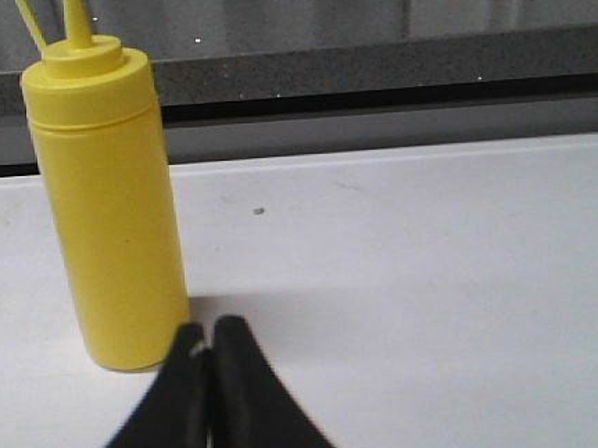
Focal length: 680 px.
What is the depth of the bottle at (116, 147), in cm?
32.4
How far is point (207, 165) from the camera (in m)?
0.591
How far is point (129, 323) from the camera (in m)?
0.358
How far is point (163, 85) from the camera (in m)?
0.563
